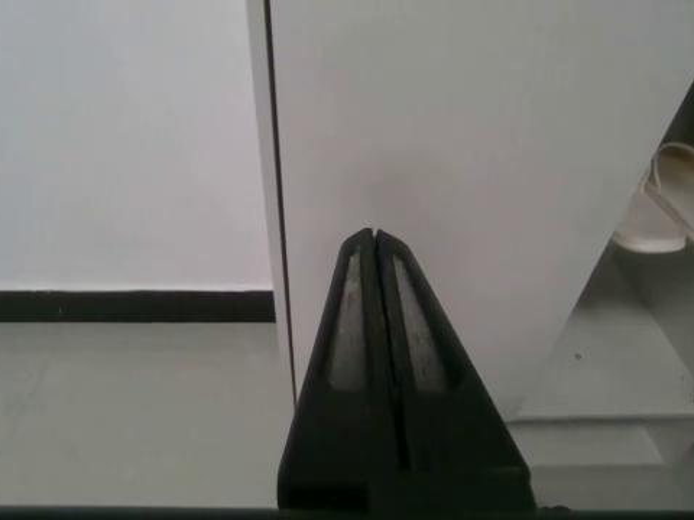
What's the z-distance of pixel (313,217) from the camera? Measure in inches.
roughly 11.8 inches

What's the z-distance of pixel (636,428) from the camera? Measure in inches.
roughly 25.1 inches

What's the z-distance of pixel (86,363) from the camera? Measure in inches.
roughly 26.9 inches

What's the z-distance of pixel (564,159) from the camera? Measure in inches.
roughly 11.2 inches

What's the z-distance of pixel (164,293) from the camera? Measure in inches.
roughly 27.8 inches

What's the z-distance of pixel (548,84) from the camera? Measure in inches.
roughly 10.0 inches

